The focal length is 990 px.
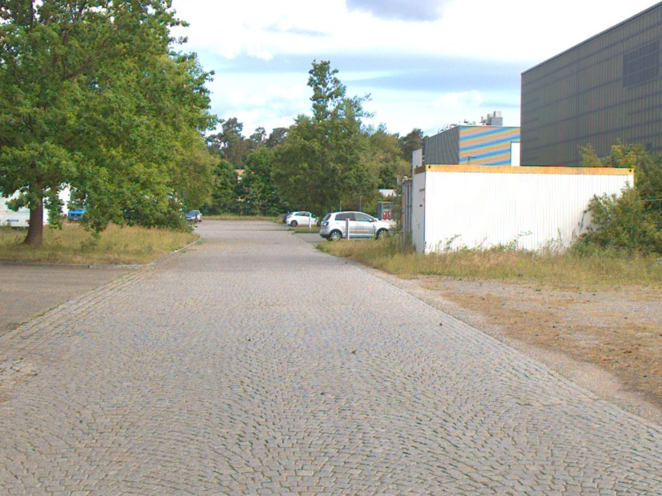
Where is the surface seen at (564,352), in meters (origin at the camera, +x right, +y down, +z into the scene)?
(2.62, 1.12, 11.17)

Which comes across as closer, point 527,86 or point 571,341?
point 571,341

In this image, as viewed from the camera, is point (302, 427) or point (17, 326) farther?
point (17, 326)

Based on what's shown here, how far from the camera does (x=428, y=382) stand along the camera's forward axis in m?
9.13

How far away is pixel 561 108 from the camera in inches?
2267

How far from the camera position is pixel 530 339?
482 inches

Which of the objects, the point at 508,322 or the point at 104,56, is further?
the point at 104,56

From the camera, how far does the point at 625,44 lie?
47744 mm

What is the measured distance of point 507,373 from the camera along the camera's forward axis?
9.65m

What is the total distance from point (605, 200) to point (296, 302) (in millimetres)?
14125

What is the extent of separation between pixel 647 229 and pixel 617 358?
63.3ft

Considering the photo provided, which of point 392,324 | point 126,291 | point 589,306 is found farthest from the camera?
point 126,291

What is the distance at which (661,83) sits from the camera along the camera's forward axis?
4367 centimetres

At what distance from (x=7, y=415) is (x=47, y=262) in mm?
20307

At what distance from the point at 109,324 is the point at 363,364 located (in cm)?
484

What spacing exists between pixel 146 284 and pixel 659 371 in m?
13.4

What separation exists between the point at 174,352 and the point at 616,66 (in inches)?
1664

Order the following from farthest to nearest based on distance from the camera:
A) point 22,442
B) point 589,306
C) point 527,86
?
point 527,86 > point 589,306 > point 22,442

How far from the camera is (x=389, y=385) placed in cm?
885

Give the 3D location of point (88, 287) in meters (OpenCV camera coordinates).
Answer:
(-4.89, 0.76, 19.78)

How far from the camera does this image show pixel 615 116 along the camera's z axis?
49.0m

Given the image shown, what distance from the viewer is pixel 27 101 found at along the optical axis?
26.1m

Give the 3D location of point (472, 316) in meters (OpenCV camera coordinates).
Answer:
(2.12, 0.98, 14.98)
